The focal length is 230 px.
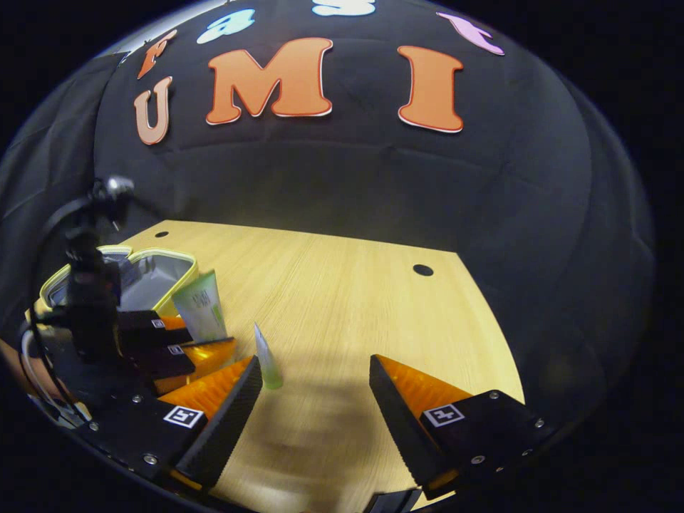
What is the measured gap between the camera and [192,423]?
0.050m

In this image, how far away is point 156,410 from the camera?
5.0 cm

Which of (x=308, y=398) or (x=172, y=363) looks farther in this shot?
(x=308, y=398)

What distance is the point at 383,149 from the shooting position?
0.504 meters

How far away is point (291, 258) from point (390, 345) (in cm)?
33.7

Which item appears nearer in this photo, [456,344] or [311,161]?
[456,344]

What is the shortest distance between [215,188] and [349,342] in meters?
0.632

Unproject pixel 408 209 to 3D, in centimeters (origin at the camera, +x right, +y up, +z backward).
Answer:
(17.8, 14.4, -59.6)

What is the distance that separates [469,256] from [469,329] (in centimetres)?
34.3

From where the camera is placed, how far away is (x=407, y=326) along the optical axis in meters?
0.379

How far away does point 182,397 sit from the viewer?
7.1 cm

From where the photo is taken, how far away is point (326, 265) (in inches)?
21.46

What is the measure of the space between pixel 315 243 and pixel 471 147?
50.9cm

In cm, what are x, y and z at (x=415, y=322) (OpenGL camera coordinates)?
(13.5, -12.8, -39.0)

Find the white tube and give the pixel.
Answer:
[266, 359]

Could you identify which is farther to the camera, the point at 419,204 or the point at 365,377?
the point at 419,204

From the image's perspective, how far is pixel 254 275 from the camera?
483 millimetres

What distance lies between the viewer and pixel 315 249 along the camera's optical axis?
1.997 ft
